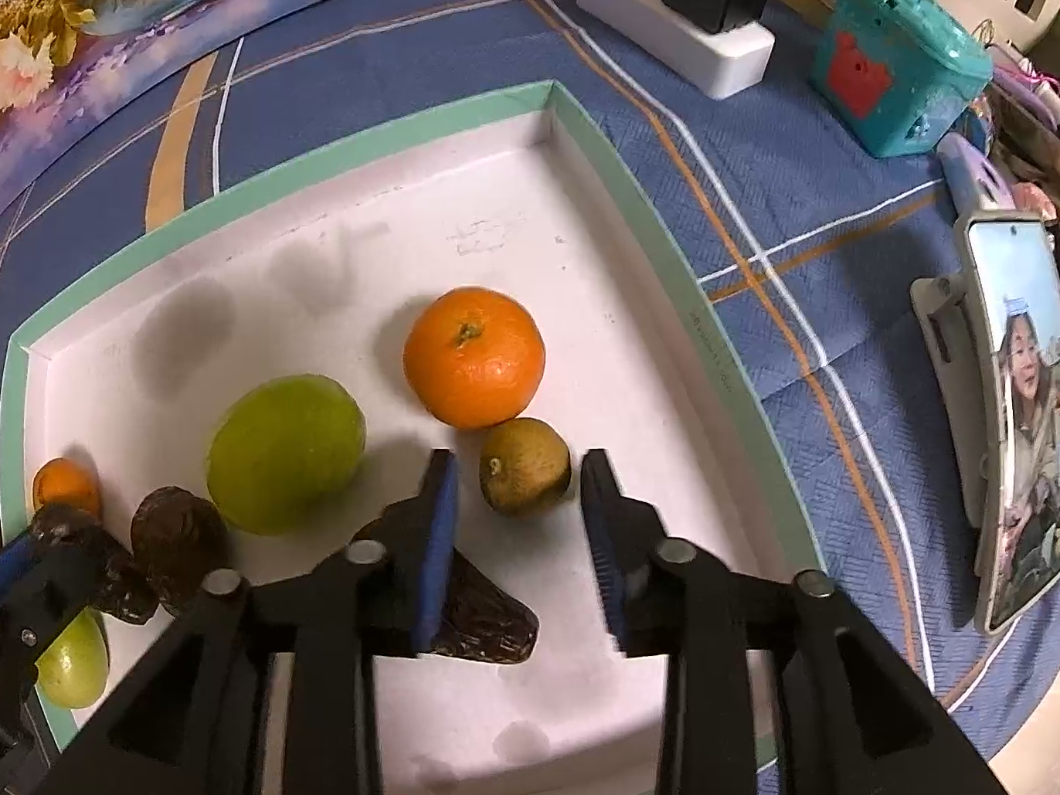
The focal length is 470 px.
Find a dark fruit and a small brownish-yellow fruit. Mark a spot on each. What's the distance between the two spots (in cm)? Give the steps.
Dark fruit: pixel (487, 623), depth ≈ 10.2 cm
Small brownish-yellow fruit: pixel (524, 466), depth ≈ 11.0 cm
Gap across the image ≈ 4.1 cm
Depth gap = 11.0 - 10.2 = 0.8 cm
Distance = √(gap across the image² + depth gap²) = √(4.1² + 0.8²) = 4.2 cm
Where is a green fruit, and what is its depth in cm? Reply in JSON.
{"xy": [284, 452], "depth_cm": 10.6}
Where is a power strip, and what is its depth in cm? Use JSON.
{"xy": [670, 18], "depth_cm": 18.4}
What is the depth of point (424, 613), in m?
0.07
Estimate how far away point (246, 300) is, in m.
0.16
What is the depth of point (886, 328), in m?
0.15
